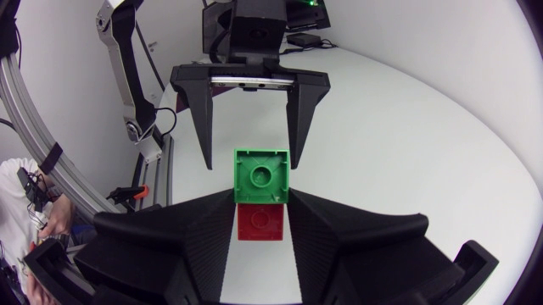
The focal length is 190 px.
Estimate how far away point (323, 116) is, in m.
0.48
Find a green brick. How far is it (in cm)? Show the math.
Location: (260, 164)
Edge pixels: (234, 175), (288, 177)
Size in pixels = √((288 − 234)² + (177 − 175)²) = 54 px
Actual size ≈ 3.1 cm
Depth = focal length × actual size / size in pixels = 190 × 3.1 / 54 = 10.9 cm
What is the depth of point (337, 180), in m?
0.33
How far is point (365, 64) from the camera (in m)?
0.68
